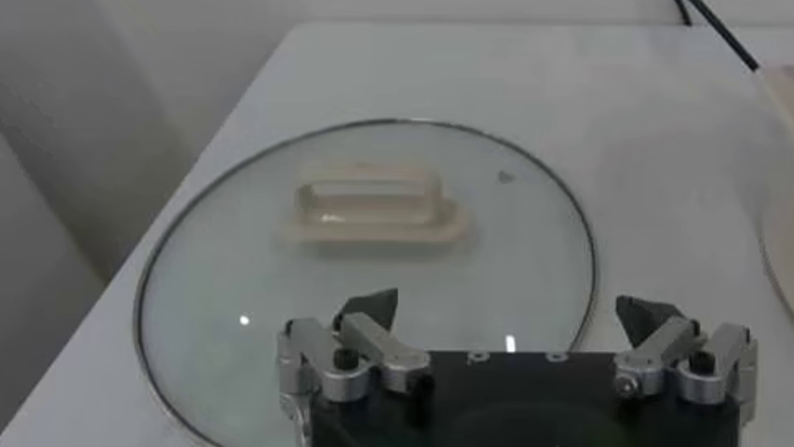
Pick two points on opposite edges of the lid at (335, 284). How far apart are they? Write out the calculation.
Actual span ≈ 27.2 cm
Edge pixels: (145, 369), (563, 184)
Span in the image = √((563 - 145)² + (369 - 184)²) = 457 px
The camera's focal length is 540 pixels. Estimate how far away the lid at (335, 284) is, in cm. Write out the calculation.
Depth = focal length · actual span / span in the image = 540 · 27.2 / 457 = 32.1 cm
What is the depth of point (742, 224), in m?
0.362
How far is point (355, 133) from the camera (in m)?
0.430
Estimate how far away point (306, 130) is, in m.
0.444
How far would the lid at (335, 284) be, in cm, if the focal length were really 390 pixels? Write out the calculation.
Depth = focal length · actual span / span in the image = 390 · 27.2 / 457 = 23.2 cm
